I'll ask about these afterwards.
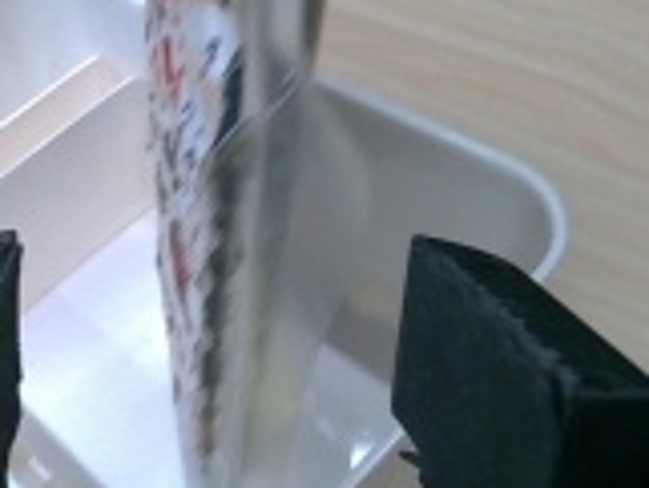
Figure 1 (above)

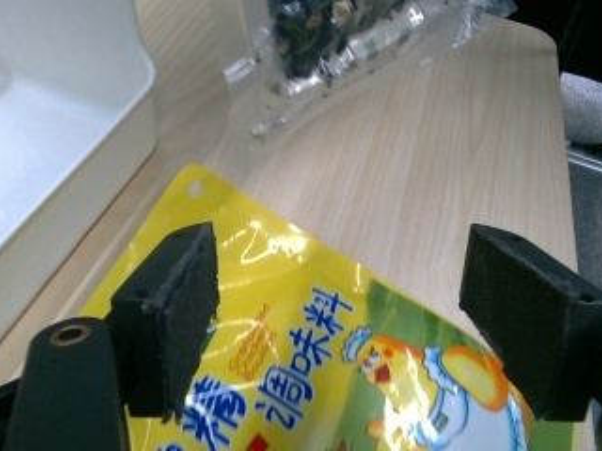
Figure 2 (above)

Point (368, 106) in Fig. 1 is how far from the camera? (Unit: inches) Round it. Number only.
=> 10
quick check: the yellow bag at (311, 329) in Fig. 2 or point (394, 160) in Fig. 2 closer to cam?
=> yellow bag at (311, 329) in Fig. 2
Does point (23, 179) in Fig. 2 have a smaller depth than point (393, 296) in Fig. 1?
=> Yes
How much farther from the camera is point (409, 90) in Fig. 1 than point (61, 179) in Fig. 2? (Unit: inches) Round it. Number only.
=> 9
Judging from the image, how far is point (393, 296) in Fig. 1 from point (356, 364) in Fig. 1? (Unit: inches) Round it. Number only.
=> 1
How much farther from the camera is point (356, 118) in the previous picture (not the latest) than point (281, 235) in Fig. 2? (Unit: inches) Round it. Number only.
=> 3
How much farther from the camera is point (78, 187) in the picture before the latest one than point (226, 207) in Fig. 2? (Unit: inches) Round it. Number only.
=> 5
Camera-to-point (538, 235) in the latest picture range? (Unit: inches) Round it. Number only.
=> 9
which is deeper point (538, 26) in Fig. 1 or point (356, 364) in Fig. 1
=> point (538, 26) in Fig. 1
